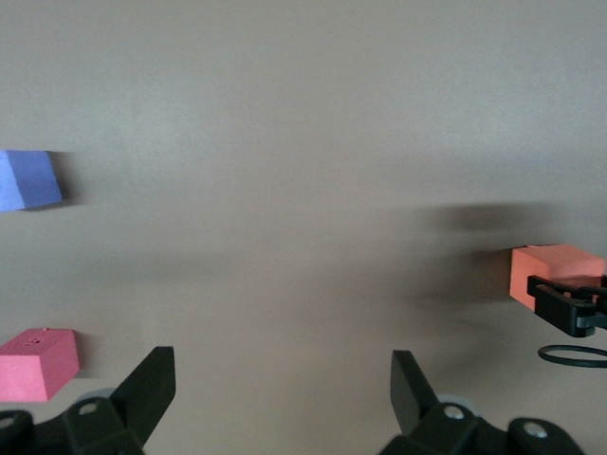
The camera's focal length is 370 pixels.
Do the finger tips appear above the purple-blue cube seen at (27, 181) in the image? No
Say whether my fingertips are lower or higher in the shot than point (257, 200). Lower
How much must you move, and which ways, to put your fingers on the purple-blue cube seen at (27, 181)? Left by 27.9 cm, up by 9.5 cm, forward by 22.2 cm
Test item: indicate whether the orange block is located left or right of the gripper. Right
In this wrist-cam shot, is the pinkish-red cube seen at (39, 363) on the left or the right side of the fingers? Left
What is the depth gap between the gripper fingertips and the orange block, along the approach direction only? Around 20.7 cm
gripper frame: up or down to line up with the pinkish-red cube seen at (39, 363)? Down
